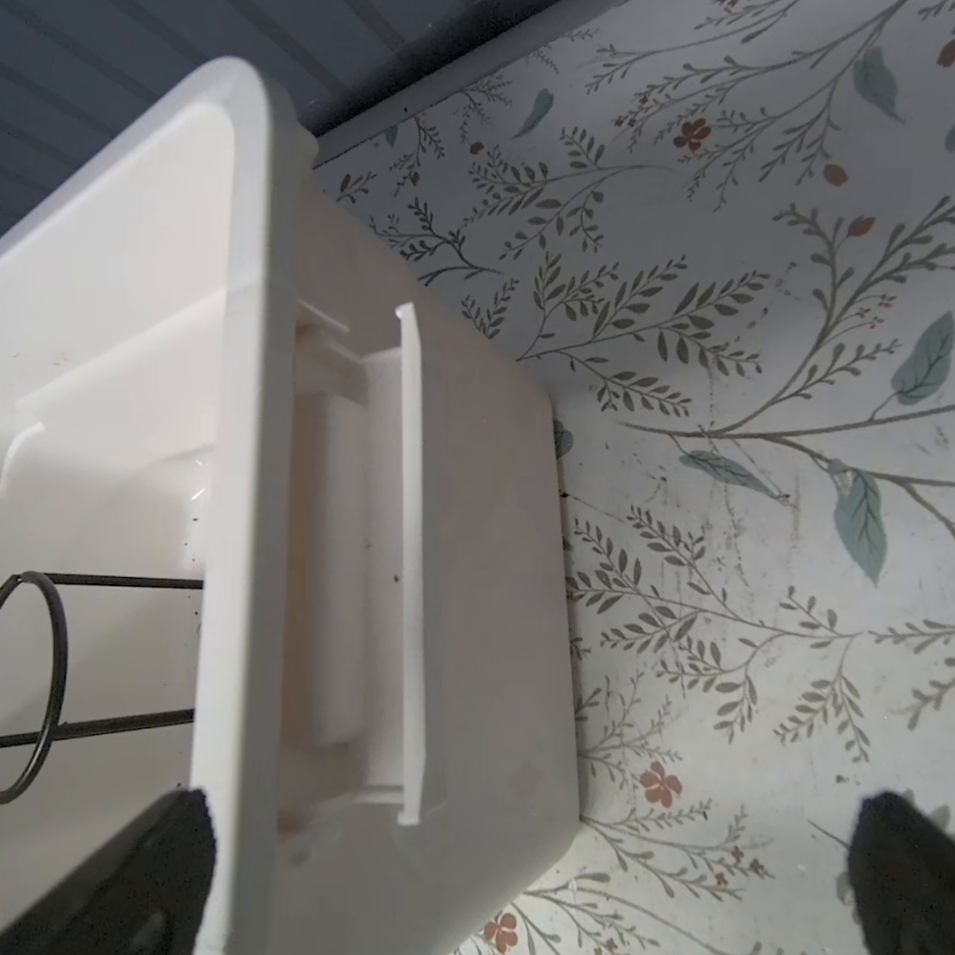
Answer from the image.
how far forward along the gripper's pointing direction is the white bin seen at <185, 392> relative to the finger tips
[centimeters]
The approach depth from the fingertips to the white bin seen at <185, 392> is about 23.0 cm.

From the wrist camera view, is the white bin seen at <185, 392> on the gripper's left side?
Yes

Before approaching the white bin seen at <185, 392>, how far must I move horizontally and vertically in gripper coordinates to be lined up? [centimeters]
The sideways and vertical offset from the gripper's axis to the white bin seen at <185, 392> is 16.0 cm to the left and 2.9 cm down.

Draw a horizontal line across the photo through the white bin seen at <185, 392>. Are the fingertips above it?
No.

